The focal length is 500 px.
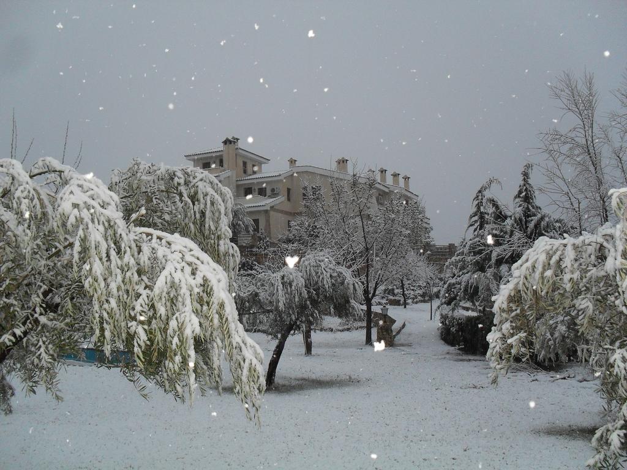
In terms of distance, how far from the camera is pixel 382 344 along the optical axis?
22.3 meters

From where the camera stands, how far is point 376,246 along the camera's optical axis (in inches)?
1027

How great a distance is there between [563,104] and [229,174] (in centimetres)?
2679

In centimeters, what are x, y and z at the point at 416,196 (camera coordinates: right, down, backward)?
(1021, -381, -4962)

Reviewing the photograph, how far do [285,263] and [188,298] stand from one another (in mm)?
19857

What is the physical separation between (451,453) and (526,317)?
345cm

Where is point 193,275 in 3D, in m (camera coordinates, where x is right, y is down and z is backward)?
(-1.04, 0.35, -4.34)

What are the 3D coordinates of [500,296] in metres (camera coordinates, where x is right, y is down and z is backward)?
(2.42, 0.79, -6.43)

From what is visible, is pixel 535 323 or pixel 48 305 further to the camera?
pixel 535 323

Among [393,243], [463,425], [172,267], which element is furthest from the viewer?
[393,243]

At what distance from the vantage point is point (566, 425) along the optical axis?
1050 centimetres

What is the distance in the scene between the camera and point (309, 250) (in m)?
22.3

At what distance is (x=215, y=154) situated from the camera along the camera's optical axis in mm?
40750

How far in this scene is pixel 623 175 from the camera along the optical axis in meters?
12.9

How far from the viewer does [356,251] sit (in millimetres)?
25688

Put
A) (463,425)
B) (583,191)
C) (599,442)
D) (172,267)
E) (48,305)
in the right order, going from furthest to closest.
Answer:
(583,191) → (463,425) → (599,442) → (48,305) → (172,267)

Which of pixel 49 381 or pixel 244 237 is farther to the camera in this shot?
pixel 244 237

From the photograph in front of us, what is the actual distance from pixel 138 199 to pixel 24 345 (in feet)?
7.77

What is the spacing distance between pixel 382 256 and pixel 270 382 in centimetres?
1223

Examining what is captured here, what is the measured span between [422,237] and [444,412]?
109 feet

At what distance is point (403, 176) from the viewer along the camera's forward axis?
168 feet

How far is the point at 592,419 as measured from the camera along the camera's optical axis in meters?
10.9

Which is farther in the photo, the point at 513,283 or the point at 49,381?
the point at 513,283
